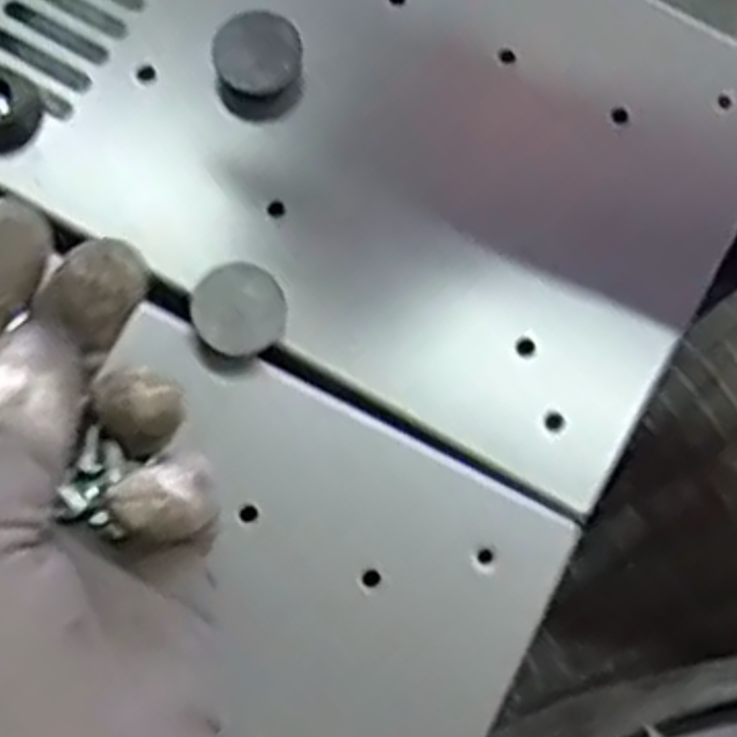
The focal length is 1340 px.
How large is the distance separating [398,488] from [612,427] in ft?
0.200

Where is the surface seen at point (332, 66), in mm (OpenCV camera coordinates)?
(-11, -88, 391)

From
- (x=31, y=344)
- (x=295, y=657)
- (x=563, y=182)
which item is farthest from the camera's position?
(x=563, y=182)

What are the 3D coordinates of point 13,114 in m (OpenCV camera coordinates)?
(-0.102, -0.073, 0.379)

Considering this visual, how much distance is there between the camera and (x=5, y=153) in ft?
1.242

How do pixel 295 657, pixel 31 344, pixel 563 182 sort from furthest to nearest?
pixel 563 182 → pixel 295 657 → pixel 31 344

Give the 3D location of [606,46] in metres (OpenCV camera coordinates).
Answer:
(0.069, -0.095, 0.400)

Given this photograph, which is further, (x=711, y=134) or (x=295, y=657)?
(x=711, y=134)

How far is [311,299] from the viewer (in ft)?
1.230

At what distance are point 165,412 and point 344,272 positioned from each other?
0.371ft

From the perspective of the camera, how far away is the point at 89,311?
28.9 centimetres

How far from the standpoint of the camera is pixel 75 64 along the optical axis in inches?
15.18

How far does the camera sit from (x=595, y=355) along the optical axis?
14.97 inches

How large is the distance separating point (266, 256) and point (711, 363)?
0.266m

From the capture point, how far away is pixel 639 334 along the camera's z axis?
0.381 m

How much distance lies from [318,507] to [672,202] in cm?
13.5

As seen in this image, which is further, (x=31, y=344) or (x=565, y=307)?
(x=565, y=307)

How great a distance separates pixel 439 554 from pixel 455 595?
0.038 feet

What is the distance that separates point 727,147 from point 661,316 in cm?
5.7

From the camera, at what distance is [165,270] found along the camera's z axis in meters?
0.375

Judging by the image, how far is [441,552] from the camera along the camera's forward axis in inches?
14.38

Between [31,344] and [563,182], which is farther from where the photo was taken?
[563,182]

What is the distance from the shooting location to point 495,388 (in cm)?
37.9
